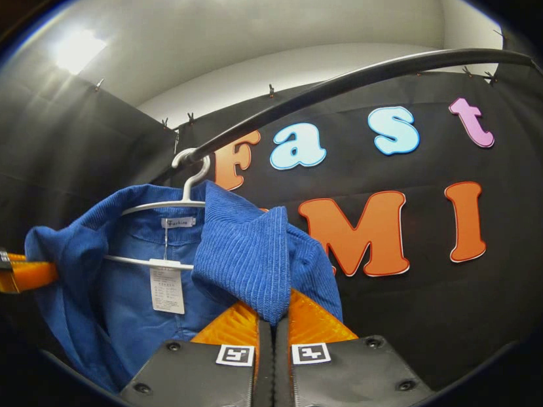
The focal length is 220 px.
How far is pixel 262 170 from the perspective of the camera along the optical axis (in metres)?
0.863

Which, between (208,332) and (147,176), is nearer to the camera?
(208,332)

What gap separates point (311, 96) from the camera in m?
0.174

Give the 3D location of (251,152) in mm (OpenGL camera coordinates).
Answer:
(-90, 266, -925)

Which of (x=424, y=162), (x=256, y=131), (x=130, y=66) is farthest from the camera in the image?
(x=130, y=66)

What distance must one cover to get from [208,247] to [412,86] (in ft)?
3.565

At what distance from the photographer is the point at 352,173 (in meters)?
0.688

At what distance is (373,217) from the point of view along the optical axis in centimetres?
61.2

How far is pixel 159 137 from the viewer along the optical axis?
116.2cm

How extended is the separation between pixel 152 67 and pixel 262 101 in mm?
1750

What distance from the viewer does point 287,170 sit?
2.659ft

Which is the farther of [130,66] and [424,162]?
[130,66]

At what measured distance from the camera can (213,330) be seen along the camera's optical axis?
84 millimetres

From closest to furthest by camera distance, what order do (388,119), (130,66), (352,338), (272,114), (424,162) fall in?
(352,338) < (272,114) < (424,162) < (388,119) < (130,66)

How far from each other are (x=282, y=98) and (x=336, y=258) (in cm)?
90.6

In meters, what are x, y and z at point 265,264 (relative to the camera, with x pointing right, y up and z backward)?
(-0.004, -0.046, -0.133)

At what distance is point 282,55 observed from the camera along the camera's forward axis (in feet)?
4.984

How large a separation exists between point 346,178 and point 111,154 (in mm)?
1141

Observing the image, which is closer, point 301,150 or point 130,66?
point 301,150

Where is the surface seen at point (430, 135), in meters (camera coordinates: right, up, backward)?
(0.601, 0.284, -0.582)

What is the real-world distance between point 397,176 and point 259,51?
1.972 metres

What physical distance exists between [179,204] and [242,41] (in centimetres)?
212.0

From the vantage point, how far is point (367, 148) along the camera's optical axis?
2.264ft
